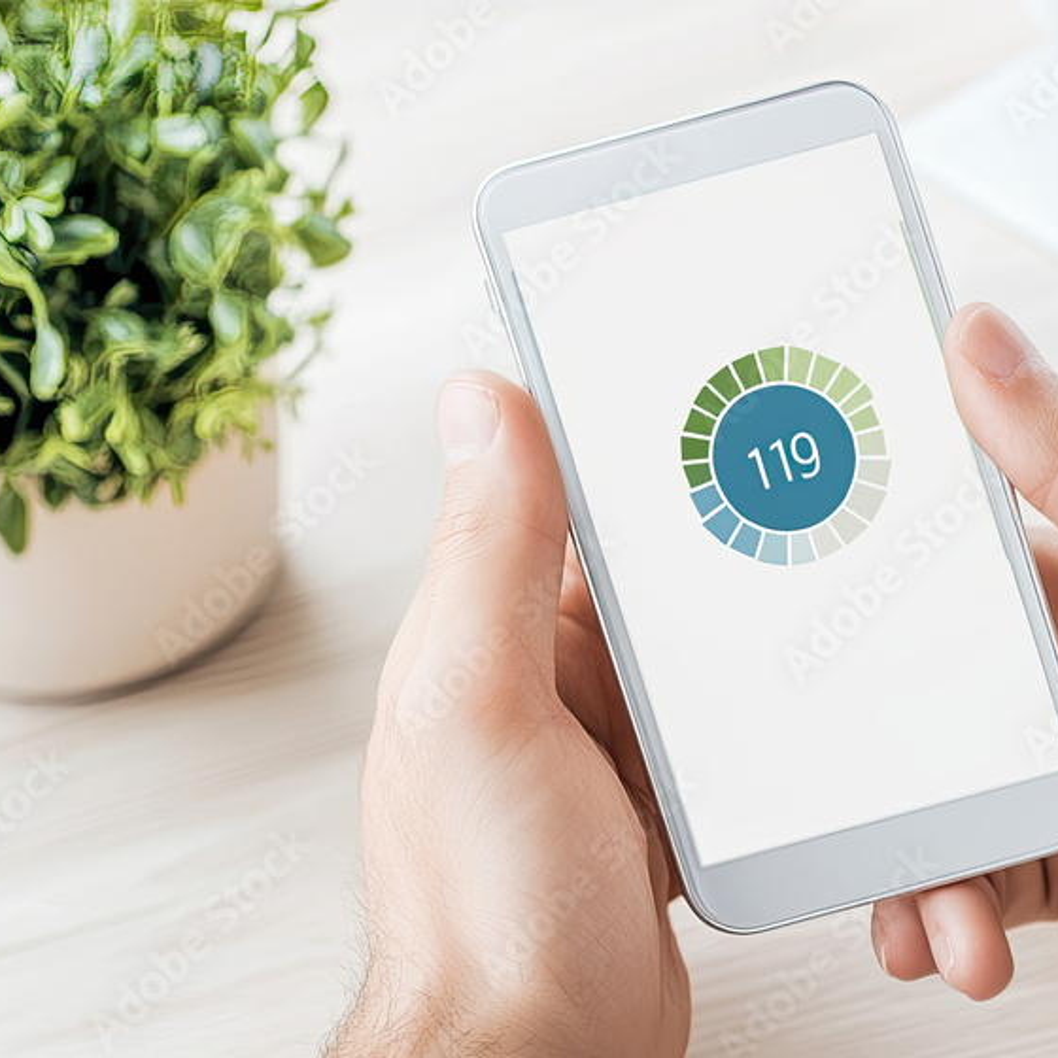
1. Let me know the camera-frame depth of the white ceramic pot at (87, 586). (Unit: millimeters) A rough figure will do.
407
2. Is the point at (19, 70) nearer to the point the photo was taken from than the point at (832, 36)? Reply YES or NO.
YES
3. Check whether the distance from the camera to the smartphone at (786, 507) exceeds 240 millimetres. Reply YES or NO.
YES
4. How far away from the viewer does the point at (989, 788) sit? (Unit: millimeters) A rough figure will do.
405
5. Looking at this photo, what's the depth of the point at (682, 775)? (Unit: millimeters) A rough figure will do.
402
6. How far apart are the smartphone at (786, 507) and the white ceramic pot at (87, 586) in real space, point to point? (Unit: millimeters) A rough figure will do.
135
